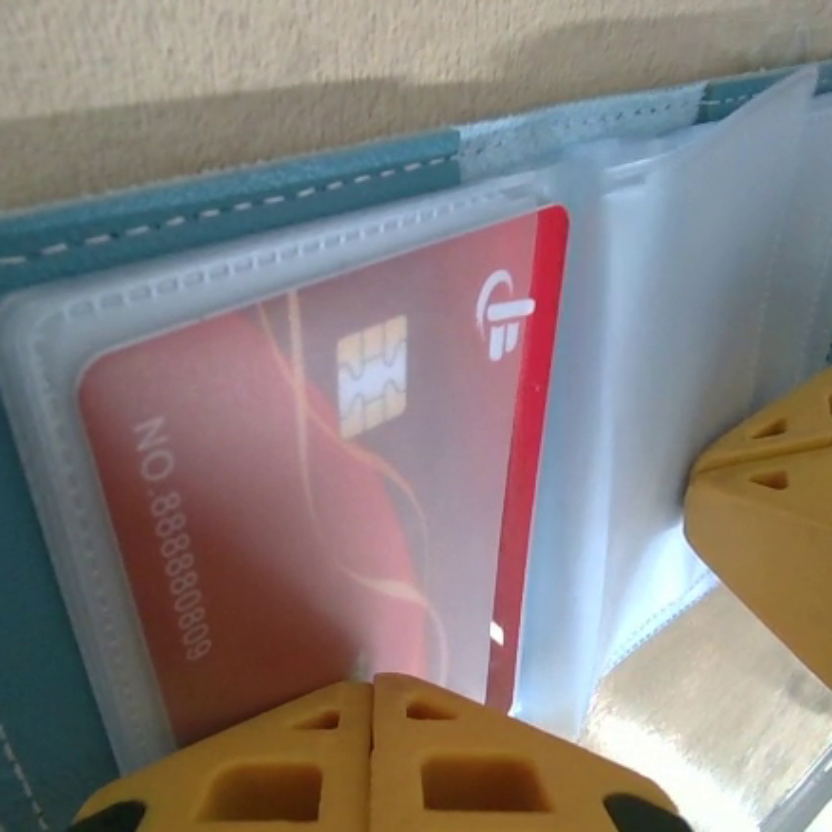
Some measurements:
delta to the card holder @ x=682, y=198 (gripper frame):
Right: 4.2 cm; up: 5.8 cm; forward: 3.3 cm.
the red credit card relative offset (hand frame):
Left: 0.5 cm; up: 3.8 cm; back: 0.4 cm.
